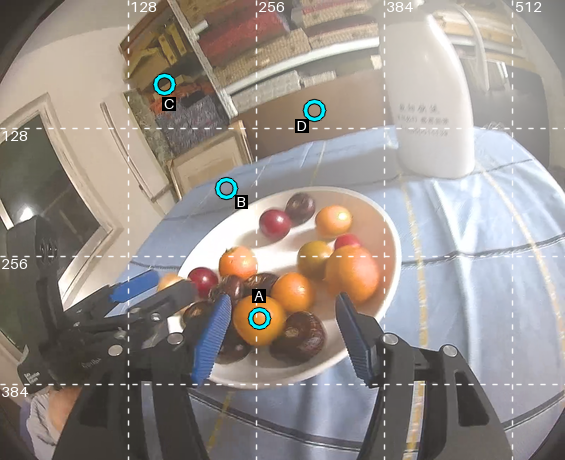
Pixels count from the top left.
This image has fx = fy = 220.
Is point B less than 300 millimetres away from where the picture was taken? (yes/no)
no

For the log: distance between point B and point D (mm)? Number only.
718

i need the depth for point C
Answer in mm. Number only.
1077

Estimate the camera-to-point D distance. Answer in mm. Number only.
948

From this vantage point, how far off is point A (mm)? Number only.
152

